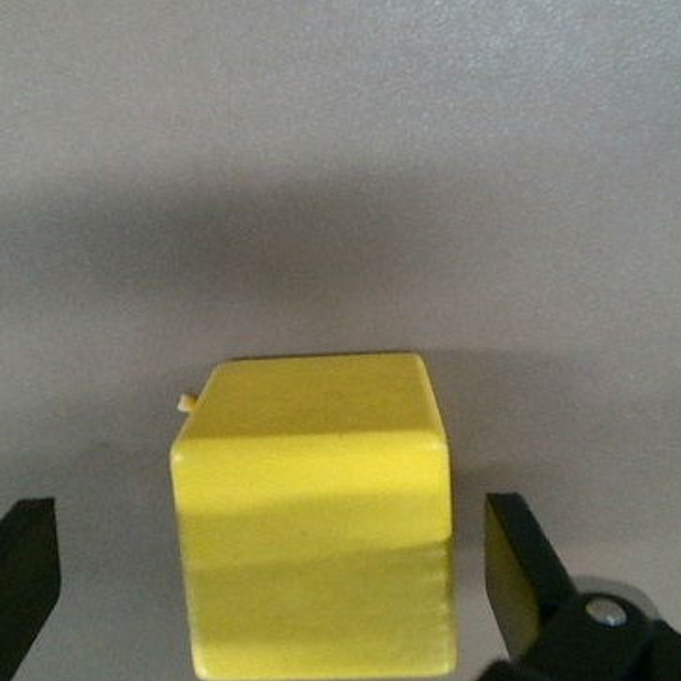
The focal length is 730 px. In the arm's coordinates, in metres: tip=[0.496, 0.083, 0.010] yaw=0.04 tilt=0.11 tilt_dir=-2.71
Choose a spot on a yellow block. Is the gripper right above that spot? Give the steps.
Yellow block: at (312, 513)
Going straight down, the gripper lands at: (272, 509)
Error right in the picture ~ 0.014 m
Error up in the picture ~ 0.020 m
Picture right, in the arm's axes = (cos(yaw), sin(yaw)) = (cos(0.04), sin(0.04)) = (0.999, 0.040)
Picture up, in the arm's axes = (-sin(yaw), cos(yaw)) = (-0.040, 0.999)
Move = error right * picture right + error up * picture up = 0.014 * (0.999, 0.040) + 0.020 * (-0.040, 0.999) = (0.013, 0.021) m
Target = tip + move = (0.496, 0.083) + (0.013, 0.021) = (0.509, 0.104) m
Length of the move = sqrt(0.013**2 + 0.021**2) = 0.025 m
Lined up (within 0.02 m)? 0.025 >= 0.02, so no
